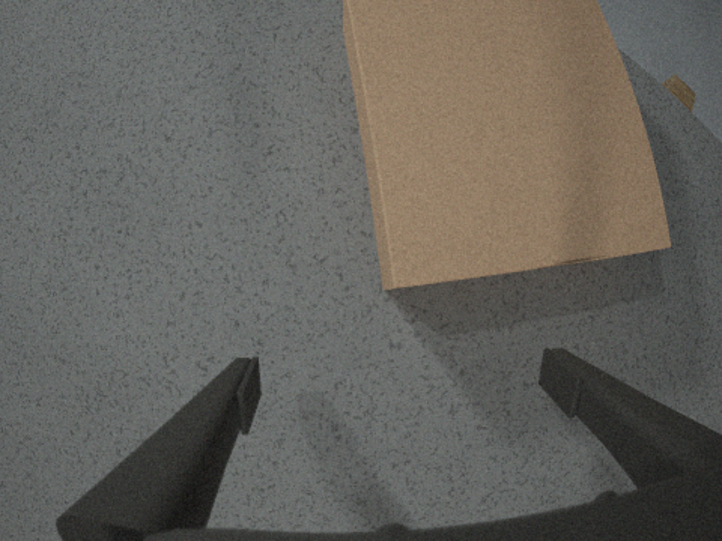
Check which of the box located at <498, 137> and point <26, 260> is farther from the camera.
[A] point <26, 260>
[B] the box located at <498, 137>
A
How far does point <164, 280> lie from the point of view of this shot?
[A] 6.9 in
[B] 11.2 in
A
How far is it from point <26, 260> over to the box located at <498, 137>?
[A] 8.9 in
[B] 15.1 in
A
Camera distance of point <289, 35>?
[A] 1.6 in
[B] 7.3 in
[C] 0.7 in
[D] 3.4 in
B
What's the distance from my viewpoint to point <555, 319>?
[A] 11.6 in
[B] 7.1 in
B
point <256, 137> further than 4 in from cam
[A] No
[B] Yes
B
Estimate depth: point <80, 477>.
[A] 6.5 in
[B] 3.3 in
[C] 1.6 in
A
